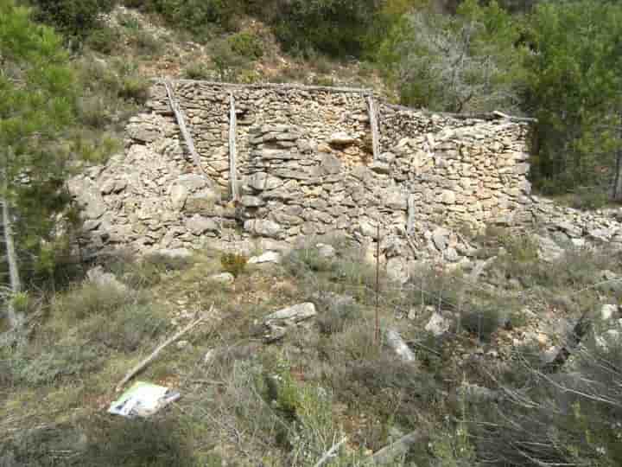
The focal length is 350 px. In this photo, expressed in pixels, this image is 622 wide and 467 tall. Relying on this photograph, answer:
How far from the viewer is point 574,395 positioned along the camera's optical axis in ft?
7.23

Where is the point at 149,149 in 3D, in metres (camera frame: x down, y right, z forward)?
(-1.72, -3.30, 7.05)

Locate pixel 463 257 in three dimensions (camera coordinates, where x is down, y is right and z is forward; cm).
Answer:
(42, 270, 613)

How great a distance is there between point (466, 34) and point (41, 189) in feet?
38.3

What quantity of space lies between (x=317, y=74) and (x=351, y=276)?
35.7 ft

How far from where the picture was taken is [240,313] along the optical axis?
4.15 meters

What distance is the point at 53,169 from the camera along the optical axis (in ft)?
12.6

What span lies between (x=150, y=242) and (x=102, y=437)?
12.4 ft

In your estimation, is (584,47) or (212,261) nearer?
(212,261)

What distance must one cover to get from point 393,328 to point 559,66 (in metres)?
11.1

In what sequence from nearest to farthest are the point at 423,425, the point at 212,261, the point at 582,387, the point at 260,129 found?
the point at 582,387
the point at 423,425
the point at 212,261
the point at 260,129

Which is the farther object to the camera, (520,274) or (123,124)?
(123,124)

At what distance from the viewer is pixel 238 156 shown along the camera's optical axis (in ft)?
26.3

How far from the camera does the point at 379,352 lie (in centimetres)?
333

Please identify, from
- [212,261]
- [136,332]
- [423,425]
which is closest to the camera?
[423,425]

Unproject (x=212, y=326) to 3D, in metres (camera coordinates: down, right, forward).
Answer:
(1.06, -1.13, 3.95)

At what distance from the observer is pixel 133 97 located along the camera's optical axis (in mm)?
7742

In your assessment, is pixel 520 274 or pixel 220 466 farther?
pixel 520 274

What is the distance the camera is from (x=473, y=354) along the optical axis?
138 inches

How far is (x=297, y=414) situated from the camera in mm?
2443

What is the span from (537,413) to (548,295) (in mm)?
3403

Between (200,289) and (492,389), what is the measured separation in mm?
3555

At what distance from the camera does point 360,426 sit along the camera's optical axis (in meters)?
2.78
